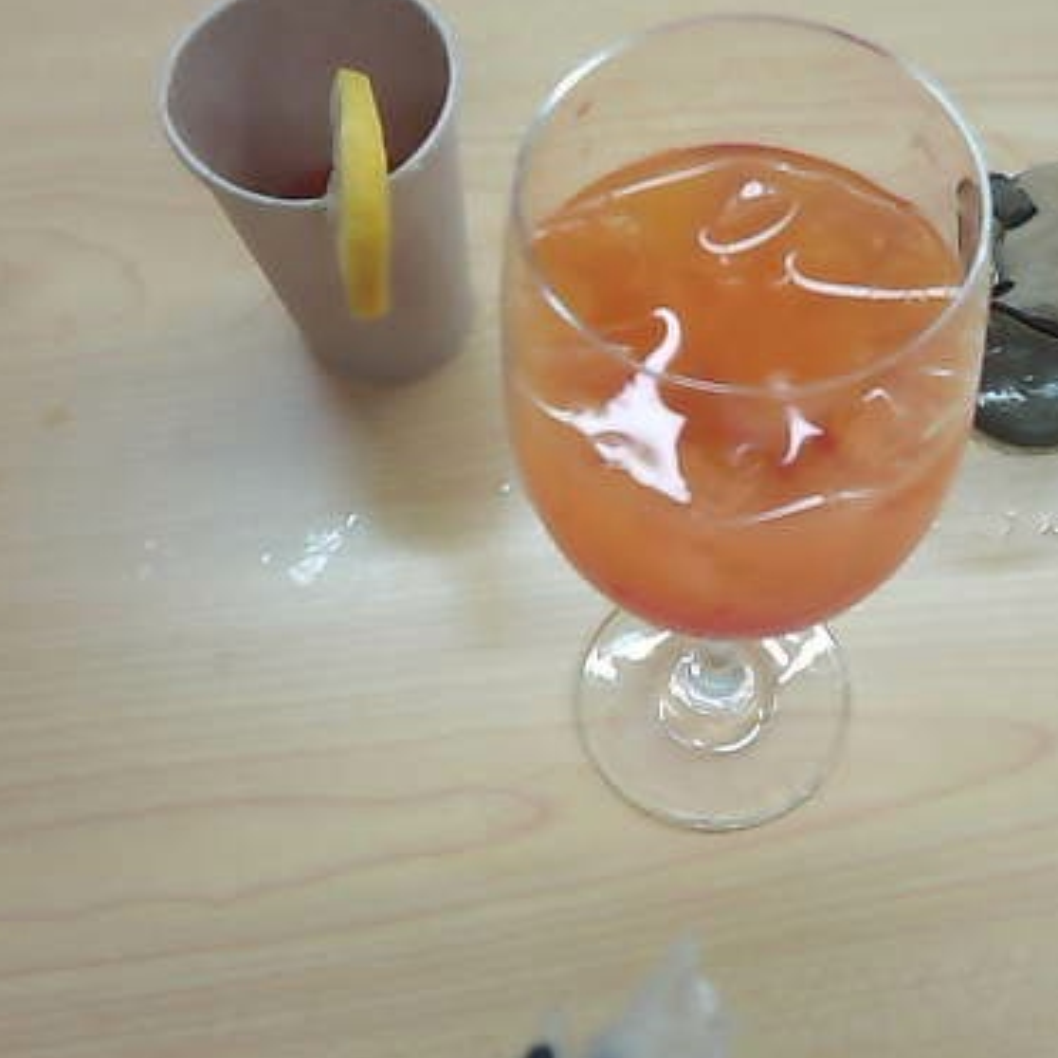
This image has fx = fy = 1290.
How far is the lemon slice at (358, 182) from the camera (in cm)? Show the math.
Physical size ~ 5.3 cm
Opposite edges: (350, 68), (368, 315)
Apparent size = sqrt((368 - 350)**2 + (315 - 68)**2) = 248 px
Depth = focal length * physical size / apparent size = 1290 * 5.3 / 248 = 27.6 cm
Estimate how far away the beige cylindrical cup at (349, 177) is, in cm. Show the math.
Physical size ~ 6.0 cm
Opposite edges: (208, 186), (457, 171)
Apparent size = sqrt((457 - 208)**2 + (186 - 171)**2) = 249 px
Depth = focal length * physical size / apparent size = 1290 * 6.0 / 249 = 31.1 cm
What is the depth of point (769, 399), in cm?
17.1
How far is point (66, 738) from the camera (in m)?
0.344
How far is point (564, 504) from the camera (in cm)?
19.9
